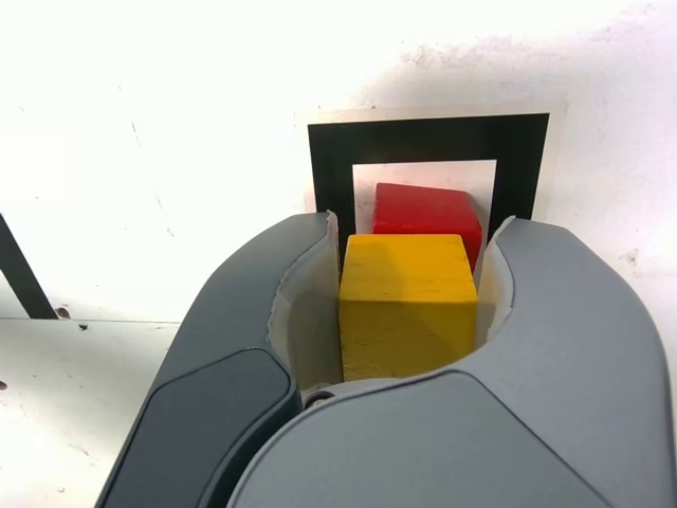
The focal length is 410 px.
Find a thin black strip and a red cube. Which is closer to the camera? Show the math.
Thin black strip: pixel (21, 270), depth ≈ 23.6 cm
Red cube: pixel (423, 210), depth ≈ 16.4 cm
Compare the depths: 16.4 < 23.6
Answer: red cube
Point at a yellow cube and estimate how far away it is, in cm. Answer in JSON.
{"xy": [407, 302], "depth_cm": 11.6}
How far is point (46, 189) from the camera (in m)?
0.207
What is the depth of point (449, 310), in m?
0.115
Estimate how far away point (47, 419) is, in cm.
31.1
